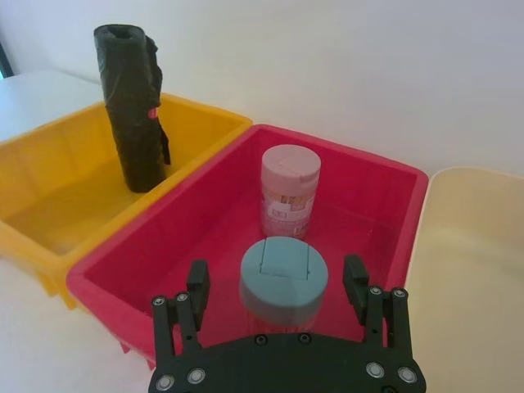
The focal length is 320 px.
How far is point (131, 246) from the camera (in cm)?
21.9
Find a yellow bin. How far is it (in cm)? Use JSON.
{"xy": [66, 198], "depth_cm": 33.4}
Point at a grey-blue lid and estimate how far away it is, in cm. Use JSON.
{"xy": [282, 270], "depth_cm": 17.8}
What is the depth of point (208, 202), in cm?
29.4
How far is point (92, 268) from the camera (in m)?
0.194
